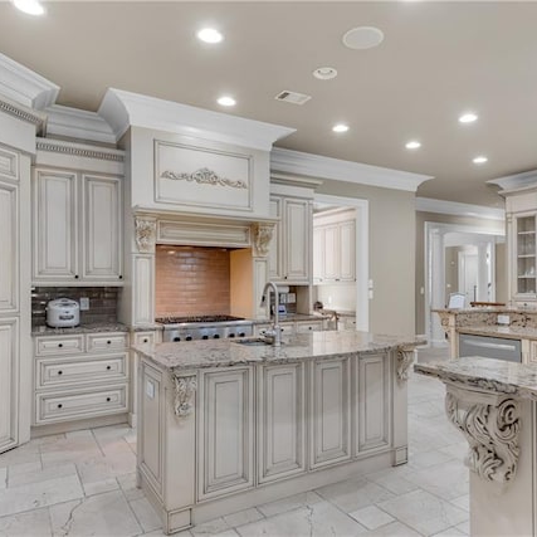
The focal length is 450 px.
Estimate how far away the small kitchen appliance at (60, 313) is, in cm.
402.7
